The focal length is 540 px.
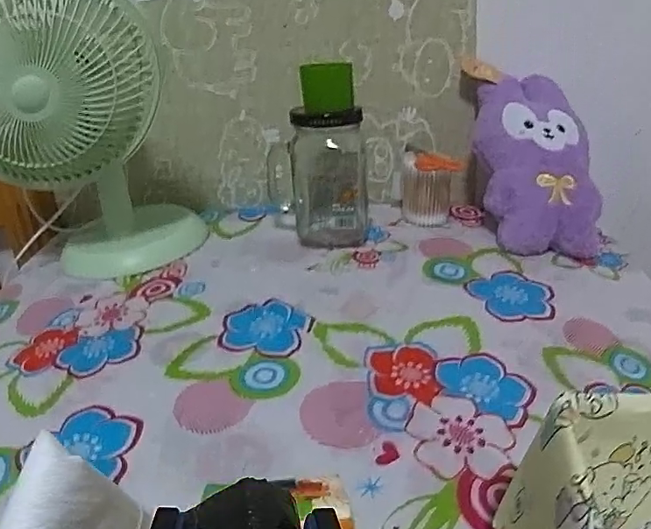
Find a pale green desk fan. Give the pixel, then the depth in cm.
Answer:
[52, 114], 41.0 cm

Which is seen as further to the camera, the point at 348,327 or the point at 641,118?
the point at 641,118

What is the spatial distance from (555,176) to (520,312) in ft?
0.577

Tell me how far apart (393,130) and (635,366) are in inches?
15.49

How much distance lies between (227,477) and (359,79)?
491 millimetres

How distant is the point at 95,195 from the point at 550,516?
0.676 metres

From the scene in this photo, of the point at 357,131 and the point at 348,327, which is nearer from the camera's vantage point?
the point at 348,327

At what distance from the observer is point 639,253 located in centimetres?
69.1

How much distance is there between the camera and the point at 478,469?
0.282 meters

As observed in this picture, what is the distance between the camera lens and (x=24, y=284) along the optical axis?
531 mm

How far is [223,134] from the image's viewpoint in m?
0.649

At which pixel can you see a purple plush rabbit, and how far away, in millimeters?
(542,175), 524 millimeters

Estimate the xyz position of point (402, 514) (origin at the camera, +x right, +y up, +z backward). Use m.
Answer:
(0.043, -0.126, -0.256)

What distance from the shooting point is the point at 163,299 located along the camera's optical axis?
47.3 cm

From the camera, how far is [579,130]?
0.551m

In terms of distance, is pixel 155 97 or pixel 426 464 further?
pixel 155 97

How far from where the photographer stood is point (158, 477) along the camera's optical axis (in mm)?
281

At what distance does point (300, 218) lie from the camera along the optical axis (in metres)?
0.545

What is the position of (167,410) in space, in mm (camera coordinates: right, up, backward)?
(-103, -94, -334)
